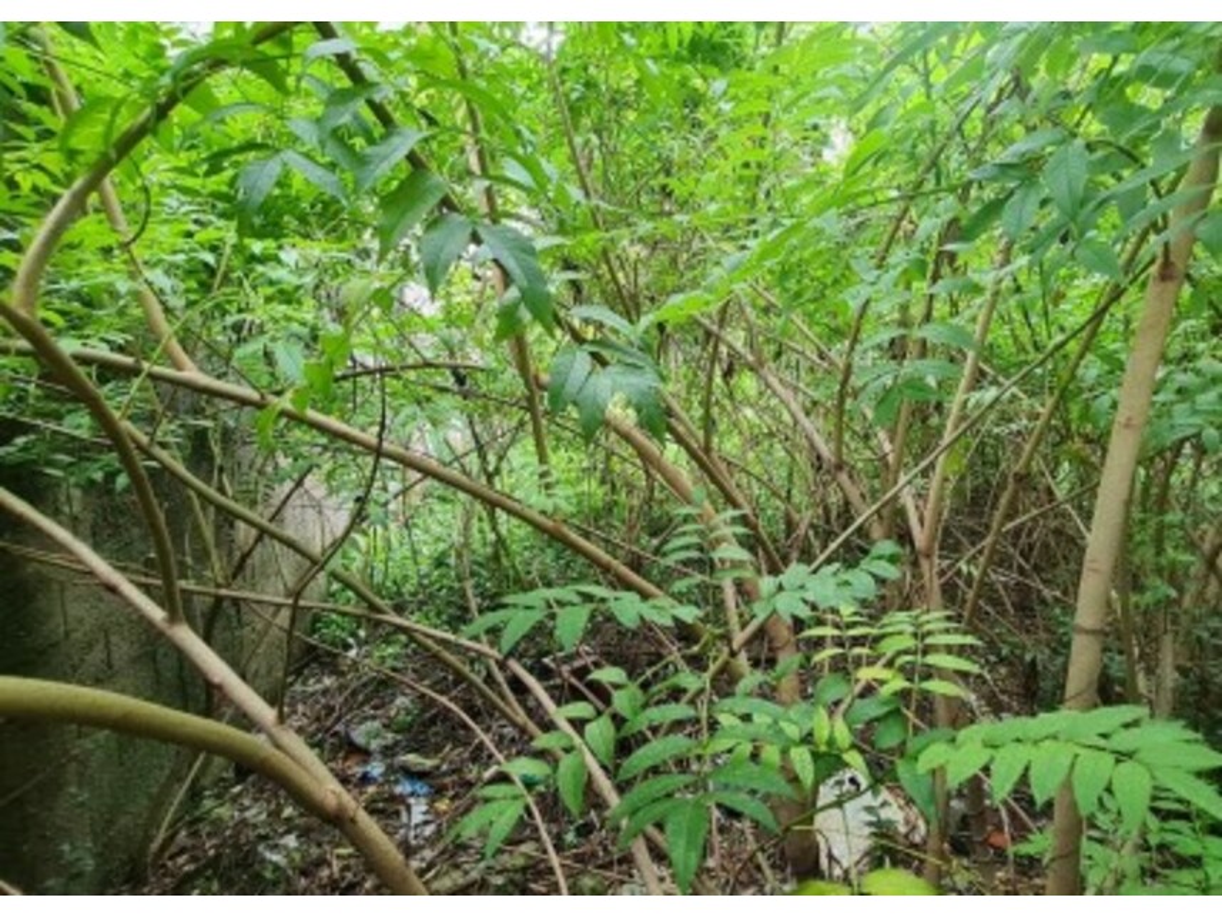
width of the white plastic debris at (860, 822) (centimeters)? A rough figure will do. I'd estimate 19 centimeters.
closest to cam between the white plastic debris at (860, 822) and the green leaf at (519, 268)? Going with the green leaf.
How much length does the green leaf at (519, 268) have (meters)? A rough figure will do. Estimated 0.12 meters.
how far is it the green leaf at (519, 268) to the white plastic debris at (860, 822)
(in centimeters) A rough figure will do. Approximately 159 centimeters.
